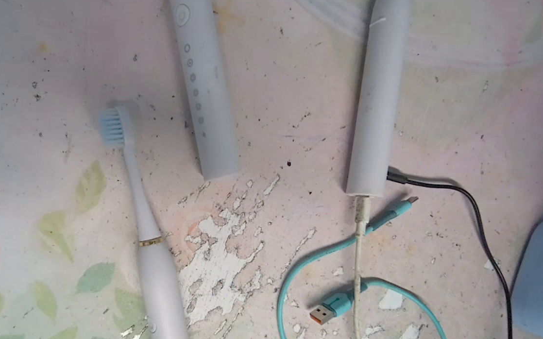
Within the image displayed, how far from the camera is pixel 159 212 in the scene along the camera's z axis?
0.202m

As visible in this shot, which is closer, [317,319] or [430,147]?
[317,319]

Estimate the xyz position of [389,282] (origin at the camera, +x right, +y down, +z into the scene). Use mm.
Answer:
(90, 84, 264)

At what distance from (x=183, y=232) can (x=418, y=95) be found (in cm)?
20.1

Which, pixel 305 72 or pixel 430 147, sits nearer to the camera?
pixel 305 72

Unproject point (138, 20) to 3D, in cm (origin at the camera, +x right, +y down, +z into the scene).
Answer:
(-8.3, -8.4, 20.7)

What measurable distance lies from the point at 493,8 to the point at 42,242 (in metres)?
0.363

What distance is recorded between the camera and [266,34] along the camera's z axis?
0.239 metres

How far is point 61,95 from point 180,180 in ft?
0.276

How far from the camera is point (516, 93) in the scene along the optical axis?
0.320 meters

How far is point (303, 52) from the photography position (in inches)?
9.77

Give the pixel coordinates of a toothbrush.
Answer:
(164,328)

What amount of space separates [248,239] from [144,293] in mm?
79

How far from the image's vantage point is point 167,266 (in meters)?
0.185

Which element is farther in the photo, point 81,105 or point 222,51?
point 222,51

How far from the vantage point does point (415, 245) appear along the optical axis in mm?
279

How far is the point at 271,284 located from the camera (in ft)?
0.752

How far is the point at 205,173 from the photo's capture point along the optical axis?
20.3cm
